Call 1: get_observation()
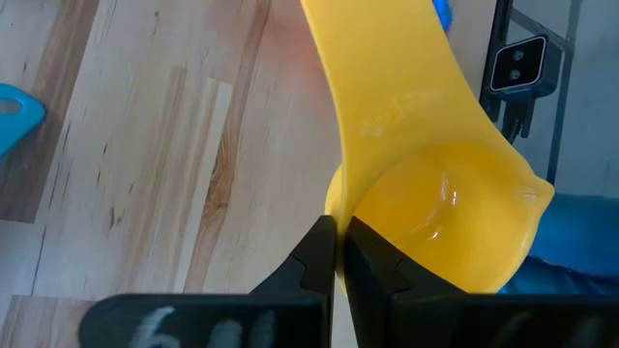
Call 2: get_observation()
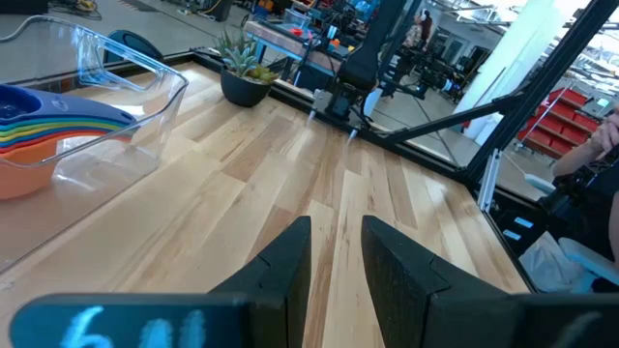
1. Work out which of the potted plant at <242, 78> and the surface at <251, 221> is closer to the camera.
surface at <251, 221>
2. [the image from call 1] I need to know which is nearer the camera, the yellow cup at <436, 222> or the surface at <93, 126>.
yellow cup at <436, 222>
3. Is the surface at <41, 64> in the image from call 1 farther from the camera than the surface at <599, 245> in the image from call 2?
Nope.
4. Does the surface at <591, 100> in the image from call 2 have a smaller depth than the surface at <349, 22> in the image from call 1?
Nope.
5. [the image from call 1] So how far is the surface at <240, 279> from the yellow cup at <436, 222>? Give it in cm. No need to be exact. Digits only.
15
